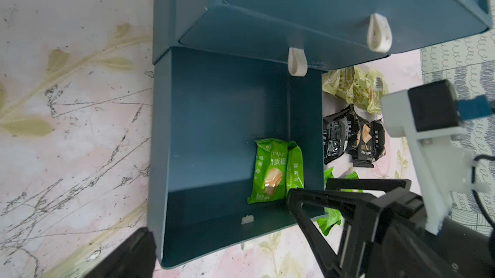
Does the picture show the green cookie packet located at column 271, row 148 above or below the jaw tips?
above
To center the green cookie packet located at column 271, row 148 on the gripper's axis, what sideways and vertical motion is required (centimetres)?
0.1 right, 9.4 down
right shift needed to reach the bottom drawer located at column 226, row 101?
no
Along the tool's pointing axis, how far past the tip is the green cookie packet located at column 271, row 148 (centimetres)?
18.1
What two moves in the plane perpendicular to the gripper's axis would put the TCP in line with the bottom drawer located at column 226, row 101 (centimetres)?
5.3 left, 4.1 down
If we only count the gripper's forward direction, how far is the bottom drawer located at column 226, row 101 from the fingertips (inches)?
7.7
